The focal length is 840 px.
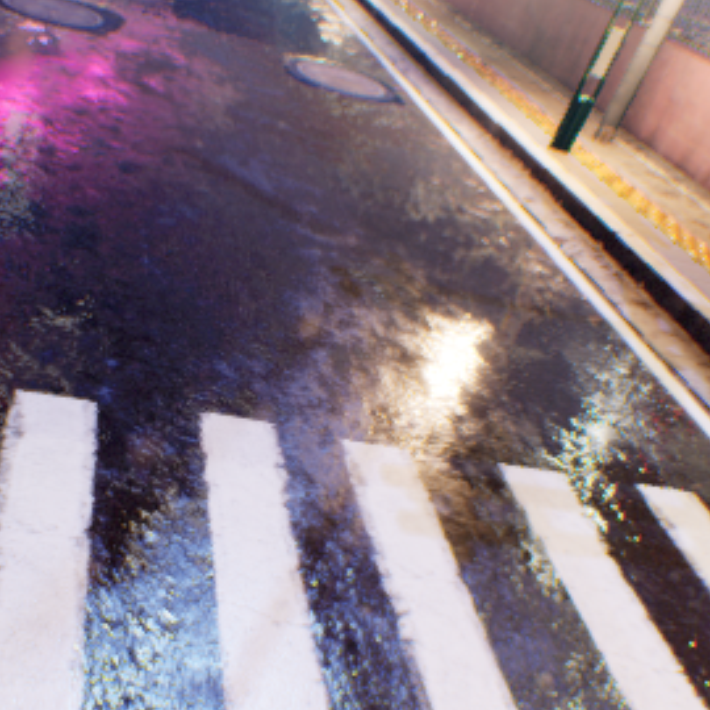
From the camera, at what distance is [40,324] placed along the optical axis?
3.81 metres

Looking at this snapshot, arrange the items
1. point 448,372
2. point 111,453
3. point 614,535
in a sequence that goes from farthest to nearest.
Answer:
point 448,372, point 614,535, point 111,453

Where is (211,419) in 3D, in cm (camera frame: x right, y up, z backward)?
(-65, -29, -364)

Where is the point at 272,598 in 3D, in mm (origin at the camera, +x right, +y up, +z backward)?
(-302, -858, -2875)

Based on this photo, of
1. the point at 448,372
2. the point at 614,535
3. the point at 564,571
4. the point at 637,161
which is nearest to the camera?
the point at 564,571

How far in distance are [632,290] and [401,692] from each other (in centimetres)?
481

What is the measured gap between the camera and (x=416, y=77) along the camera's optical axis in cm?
1137

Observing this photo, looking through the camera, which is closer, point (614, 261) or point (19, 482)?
point (19, 482)

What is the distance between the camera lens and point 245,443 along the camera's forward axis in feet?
11.8

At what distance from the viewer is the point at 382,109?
947cm

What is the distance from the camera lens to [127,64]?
795cm

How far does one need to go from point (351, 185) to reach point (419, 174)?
3.41 feet

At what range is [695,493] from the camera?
4552 mm

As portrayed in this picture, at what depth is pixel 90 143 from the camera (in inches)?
235

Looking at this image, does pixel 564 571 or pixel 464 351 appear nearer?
pixel 564 571

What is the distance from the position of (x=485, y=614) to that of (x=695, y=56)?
29.1 ft

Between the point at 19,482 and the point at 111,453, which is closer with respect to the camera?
the point at 19,482

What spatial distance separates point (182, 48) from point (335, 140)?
2.41 meters

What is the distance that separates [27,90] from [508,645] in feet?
18.3

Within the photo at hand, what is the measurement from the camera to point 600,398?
5.13 meters

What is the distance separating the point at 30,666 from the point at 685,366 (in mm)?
4798

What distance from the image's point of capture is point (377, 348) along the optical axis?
474cm

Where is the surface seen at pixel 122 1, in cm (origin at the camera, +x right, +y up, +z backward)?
(-285, 419, -1014)
